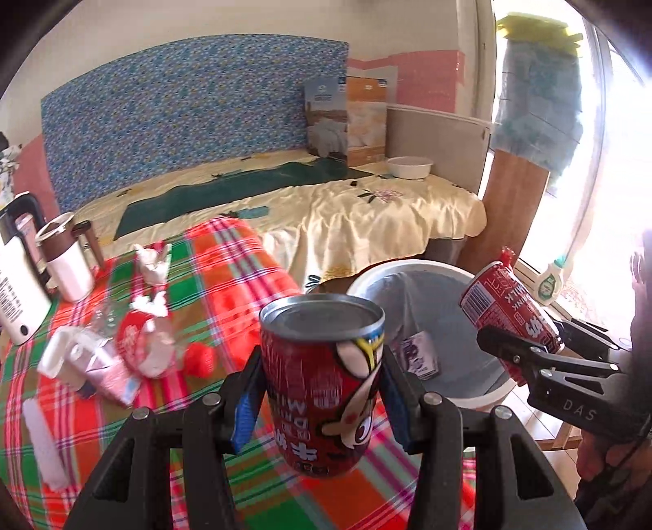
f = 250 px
Looking at this photo, is the point at (379, 77) or the point at (227, 402) farther from where the picture was taken?
Answer:
Farther: the point at (379, 77)
How far from the camera would you say the point at (385, 391) is?
Answer:
That's 9.3 centimetres.
How far away does the point at (121, 384) sit from the point where this was shot?
Answer:
Its depth is about 15.8 centimetres.
How far from the camera would you say the point at (439, 288) is?
Answer:
The point at (439, 288) sits about 36.6 centimetres away.
